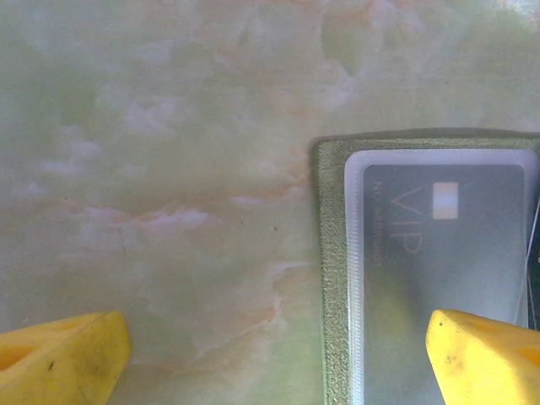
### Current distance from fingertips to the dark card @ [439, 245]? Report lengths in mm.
approximately 57 millimeters

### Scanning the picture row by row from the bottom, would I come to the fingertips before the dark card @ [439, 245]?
yes

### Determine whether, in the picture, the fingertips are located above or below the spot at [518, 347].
above

